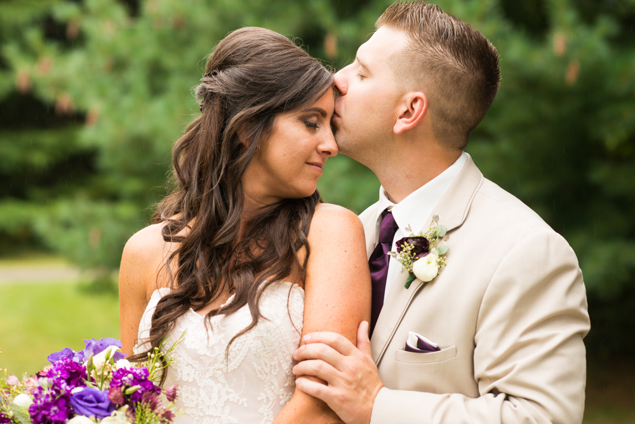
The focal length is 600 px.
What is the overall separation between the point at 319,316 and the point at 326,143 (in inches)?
34.9

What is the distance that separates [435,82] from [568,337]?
140cm

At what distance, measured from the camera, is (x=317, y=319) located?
2.62 meters

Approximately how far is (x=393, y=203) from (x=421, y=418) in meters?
1.18

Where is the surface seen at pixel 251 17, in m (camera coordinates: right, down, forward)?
(-0.75, -2.20, 6.86)

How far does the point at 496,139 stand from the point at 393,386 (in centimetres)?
508

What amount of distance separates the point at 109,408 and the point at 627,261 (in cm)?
555

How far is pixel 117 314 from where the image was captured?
520 inches

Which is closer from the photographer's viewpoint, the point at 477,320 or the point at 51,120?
the point at 477,320

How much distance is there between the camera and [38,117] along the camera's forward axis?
79.9 ft

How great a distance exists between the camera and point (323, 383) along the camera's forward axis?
2.59 m

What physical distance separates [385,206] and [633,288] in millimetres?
5779

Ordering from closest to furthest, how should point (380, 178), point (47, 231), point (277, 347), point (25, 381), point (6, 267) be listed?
point (25, 381), point (277, 347), point (380, 178), point (47, 231), point (6, 267)

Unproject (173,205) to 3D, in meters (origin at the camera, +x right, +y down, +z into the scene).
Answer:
(-0.78, -0.04, 3.27)

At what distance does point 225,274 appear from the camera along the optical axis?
2.88 meters

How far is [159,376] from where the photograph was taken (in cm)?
244

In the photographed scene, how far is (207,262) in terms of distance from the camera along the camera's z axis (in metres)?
2.92

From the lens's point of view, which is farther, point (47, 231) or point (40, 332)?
point (40, 332)

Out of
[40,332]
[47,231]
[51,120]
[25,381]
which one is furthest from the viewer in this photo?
[51,120]

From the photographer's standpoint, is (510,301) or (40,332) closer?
(510,301)

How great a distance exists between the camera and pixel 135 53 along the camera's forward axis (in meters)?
8.38

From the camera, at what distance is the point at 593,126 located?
6328 mm

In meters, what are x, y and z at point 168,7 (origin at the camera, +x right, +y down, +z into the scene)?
(-1.91, -2.61, 7.73)
